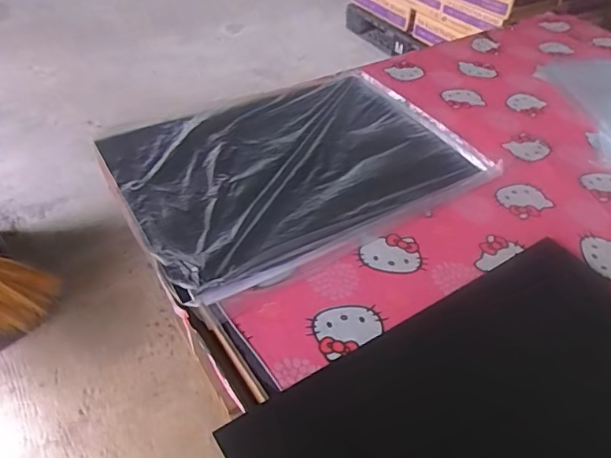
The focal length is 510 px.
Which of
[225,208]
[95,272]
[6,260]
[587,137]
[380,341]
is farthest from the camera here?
[95,272]

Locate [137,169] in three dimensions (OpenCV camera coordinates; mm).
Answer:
(-259, -92, 810)

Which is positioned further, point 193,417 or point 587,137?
point 193,417

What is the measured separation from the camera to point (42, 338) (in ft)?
5.659

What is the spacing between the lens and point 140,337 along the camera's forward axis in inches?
66.33

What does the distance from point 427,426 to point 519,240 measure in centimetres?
30.3

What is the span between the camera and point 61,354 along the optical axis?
1685 millimetres

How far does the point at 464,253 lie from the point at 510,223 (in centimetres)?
10.8

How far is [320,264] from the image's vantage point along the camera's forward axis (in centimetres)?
66.8

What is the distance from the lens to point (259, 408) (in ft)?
1.726

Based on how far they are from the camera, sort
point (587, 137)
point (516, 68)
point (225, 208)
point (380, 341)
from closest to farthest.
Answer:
point (380, 341) < point (225, 208) < point (587, 137) < point (516, 68)

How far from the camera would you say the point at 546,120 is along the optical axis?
3.206 feet

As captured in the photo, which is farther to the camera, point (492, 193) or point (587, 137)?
point (587, 137)

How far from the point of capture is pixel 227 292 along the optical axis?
0.625 metres

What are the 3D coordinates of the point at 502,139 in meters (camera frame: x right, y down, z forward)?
(0.360, -0.163, 0.917)

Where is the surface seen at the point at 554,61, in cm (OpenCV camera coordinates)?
(57.7, -38.8, 115.7)

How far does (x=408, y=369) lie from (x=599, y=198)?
470mm

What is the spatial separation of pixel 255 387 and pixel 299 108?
56.2 cm

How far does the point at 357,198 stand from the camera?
0.761m

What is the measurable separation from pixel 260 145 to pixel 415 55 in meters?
0.485

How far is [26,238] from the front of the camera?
6.820ft

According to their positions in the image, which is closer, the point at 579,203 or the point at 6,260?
the point at 579,203

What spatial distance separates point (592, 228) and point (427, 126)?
0.332 meters
